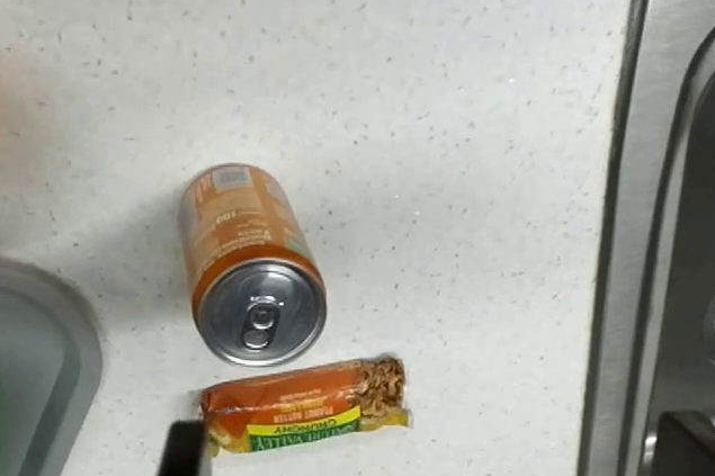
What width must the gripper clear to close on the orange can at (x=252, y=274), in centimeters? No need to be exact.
Approx. 5 cm
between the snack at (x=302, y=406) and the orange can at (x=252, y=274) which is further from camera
The snack
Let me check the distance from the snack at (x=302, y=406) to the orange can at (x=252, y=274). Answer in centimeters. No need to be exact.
Approx. 15 cm
